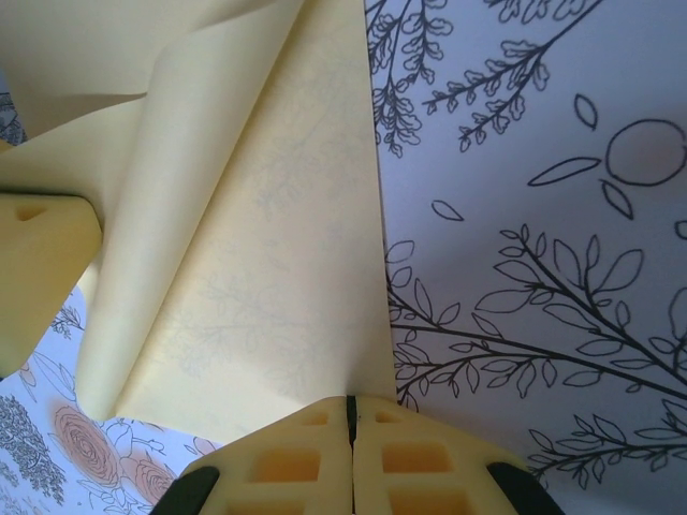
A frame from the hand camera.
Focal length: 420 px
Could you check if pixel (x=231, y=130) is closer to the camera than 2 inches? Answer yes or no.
no
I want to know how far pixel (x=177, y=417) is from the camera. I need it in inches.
5.0 inches
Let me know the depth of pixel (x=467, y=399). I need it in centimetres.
8.0 centimetres
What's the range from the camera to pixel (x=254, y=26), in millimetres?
67 millimetres
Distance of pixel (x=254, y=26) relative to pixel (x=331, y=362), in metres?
0.066 metres
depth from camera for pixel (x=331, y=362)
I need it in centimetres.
9.2 centimetres
